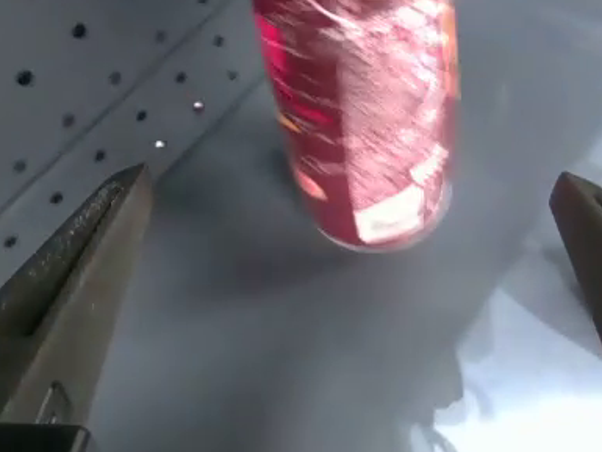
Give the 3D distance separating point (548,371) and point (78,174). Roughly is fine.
Around 20 centimeters
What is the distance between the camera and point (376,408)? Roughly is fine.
Around 19 centimeters
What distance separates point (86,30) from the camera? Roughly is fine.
Around 18 centimeters
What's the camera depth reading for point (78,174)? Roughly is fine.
Around 21 centimeters
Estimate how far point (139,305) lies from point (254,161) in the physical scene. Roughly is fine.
Around 8 centimeters
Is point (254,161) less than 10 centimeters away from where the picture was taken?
No
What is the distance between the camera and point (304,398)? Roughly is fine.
Around 19 centimeters
